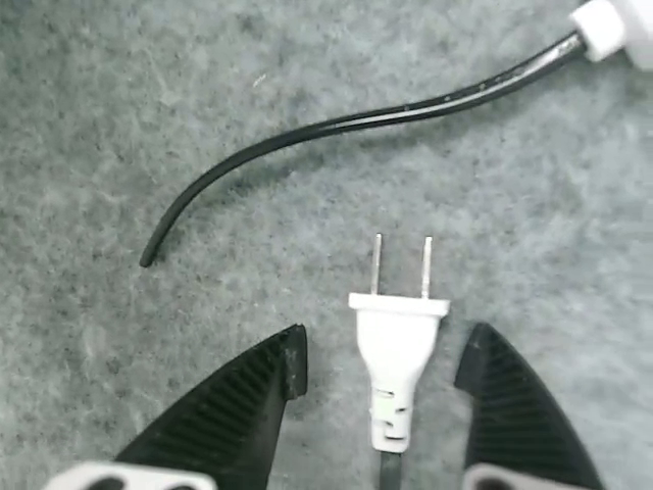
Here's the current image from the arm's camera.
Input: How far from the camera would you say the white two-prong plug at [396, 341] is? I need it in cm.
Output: About 11.6 cm
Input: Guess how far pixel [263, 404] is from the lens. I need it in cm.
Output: About 9.6 cm
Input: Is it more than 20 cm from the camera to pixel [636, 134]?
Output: No
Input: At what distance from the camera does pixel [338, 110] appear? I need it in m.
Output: About 0.117 m
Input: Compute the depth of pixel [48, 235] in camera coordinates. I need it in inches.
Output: About 5.8 in
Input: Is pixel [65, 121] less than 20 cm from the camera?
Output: Yes
